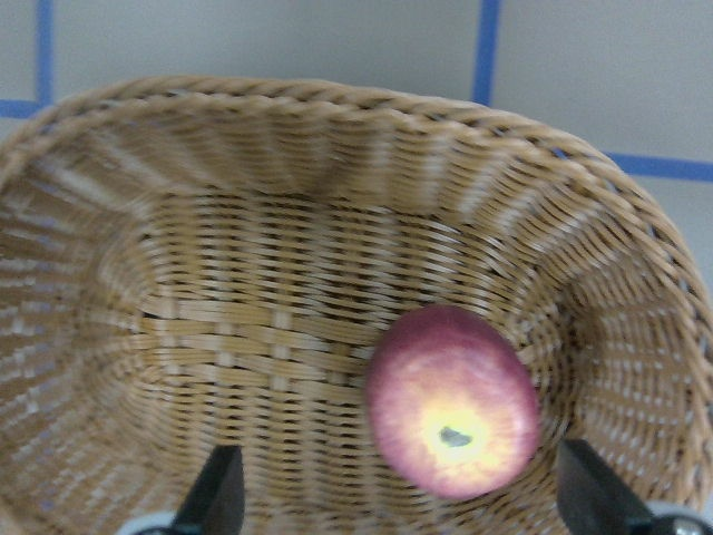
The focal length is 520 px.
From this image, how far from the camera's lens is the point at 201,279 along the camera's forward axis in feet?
0.914

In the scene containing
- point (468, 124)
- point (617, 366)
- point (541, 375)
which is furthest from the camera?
point (541, 375)

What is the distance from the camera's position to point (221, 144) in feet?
0.792

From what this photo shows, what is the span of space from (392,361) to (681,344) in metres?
0.121

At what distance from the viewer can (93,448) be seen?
0.282 meters

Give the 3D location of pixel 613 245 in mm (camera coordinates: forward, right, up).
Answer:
(223, 110, 9)

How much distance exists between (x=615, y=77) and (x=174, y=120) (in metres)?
0.214

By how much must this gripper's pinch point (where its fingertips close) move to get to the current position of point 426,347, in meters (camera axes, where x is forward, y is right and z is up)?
(0.053, 0.016, 0.025)

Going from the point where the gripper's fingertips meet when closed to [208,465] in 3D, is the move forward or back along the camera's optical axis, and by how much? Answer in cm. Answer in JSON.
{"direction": "back", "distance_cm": 2.8}

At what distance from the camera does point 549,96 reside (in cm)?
26.3

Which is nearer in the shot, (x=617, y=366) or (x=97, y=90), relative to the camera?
(x=97, y=90)

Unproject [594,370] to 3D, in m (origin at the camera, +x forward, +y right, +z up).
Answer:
(0.266, 0.121, -0.053)

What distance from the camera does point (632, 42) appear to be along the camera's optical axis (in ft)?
0.843

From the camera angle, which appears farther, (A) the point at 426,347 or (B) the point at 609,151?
(B) the point at 609,151

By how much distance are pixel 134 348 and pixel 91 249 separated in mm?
58

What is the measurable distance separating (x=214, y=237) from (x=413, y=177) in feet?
0.362

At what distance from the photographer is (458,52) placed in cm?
26.4

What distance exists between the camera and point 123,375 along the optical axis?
0.945 ft

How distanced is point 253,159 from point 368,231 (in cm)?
6.8

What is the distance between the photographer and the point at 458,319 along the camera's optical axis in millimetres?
220

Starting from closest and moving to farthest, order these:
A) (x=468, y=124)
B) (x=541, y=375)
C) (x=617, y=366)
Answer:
1. (x=468, y=124)
2. (x=617, y=366)
3. (x=541, y=375)

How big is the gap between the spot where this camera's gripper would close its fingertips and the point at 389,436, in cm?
5.4

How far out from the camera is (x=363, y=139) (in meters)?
0.224

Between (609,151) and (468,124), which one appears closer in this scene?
(468,124)

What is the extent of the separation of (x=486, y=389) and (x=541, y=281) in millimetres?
89

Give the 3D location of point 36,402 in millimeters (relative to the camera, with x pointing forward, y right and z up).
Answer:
(272, -170, -71)

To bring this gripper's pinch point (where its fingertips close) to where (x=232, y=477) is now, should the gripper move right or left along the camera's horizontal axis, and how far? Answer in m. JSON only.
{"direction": "left", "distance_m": 0.044}
